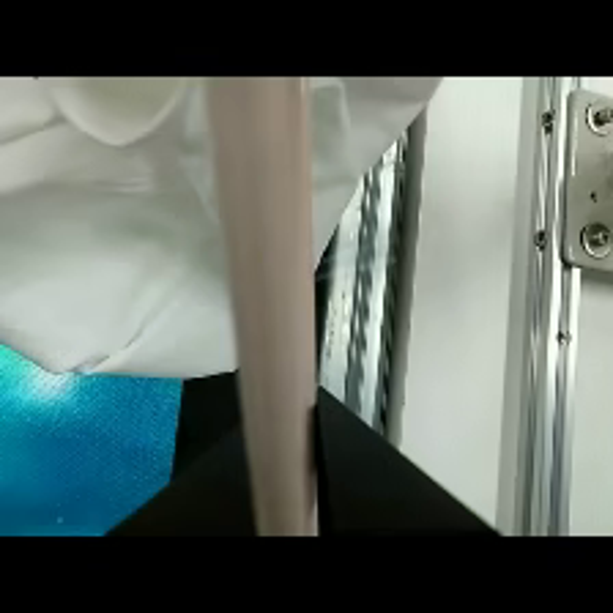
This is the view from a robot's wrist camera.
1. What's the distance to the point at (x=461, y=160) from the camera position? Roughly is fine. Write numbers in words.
thirty-six centimetres
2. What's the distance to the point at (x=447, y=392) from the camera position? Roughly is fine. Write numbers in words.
thirty-four centimetres
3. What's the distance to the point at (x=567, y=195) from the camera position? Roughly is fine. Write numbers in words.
thirty-six centimetres
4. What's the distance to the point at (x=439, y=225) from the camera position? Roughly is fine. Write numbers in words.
thirty-five centimetres
